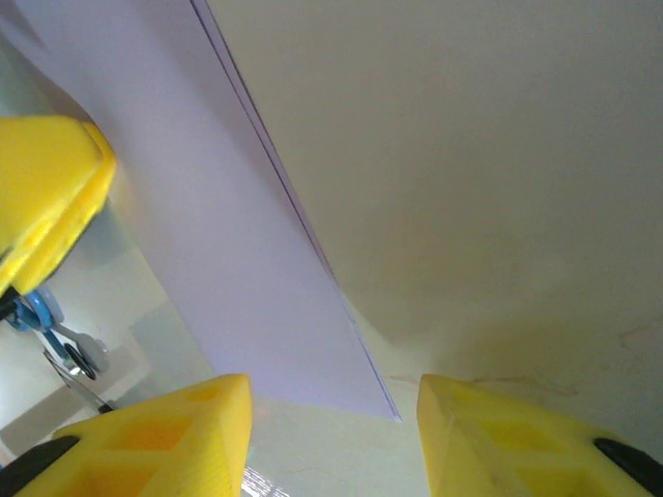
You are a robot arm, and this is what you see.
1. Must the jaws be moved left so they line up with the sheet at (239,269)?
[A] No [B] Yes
B
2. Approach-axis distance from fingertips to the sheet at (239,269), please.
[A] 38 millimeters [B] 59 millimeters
A
